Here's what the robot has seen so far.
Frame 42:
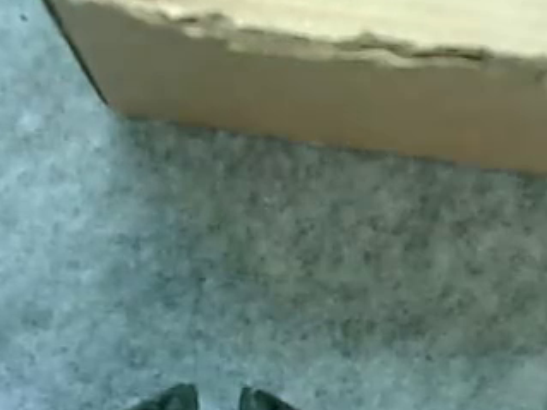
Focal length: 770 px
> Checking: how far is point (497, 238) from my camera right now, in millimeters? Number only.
145
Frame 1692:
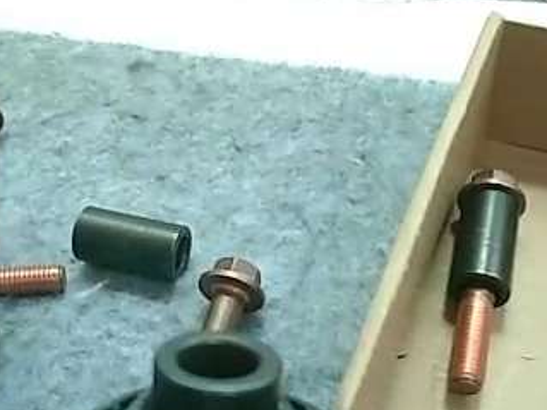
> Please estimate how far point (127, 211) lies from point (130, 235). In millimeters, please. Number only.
29
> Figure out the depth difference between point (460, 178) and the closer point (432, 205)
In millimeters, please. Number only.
47
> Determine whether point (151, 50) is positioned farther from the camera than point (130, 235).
Yes
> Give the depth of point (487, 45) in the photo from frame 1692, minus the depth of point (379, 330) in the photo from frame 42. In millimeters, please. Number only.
98
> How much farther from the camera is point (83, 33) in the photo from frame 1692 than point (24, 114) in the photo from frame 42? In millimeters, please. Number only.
192
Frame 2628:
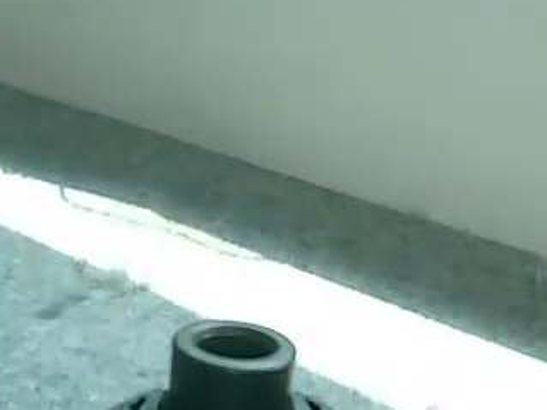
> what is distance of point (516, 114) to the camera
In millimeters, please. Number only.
463
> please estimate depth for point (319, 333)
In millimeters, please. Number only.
385
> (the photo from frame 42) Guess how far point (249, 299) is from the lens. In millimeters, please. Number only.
140
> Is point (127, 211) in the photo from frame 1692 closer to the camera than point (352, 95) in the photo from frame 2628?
Yes
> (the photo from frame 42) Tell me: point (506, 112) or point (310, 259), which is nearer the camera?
point (506, 112)
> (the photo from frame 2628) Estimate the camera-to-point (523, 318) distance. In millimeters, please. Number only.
413
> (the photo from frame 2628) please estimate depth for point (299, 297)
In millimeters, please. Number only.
414
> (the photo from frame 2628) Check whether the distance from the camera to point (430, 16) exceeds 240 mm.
Yes
